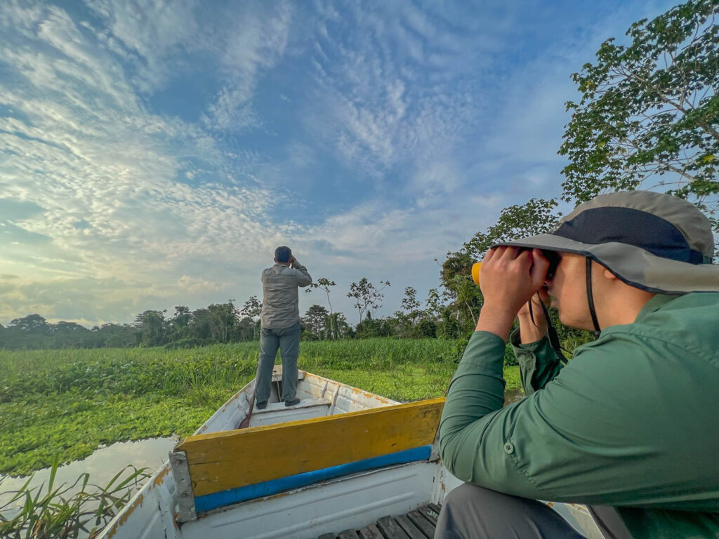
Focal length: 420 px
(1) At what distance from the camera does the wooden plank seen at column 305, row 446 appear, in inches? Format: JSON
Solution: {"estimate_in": 56.1}
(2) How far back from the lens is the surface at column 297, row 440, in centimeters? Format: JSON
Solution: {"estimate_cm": 140.3}
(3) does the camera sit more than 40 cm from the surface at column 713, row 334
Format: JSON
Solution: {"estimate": true}
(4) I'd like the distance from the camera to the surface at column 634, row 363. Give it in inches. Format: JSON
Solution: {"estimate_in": 24.5}
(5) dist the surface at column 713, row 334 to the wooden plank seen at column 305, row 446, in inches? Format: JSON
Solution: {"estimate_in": 46.7}
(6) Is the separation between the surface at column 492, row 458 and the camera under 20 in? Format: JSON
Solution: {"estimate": false}
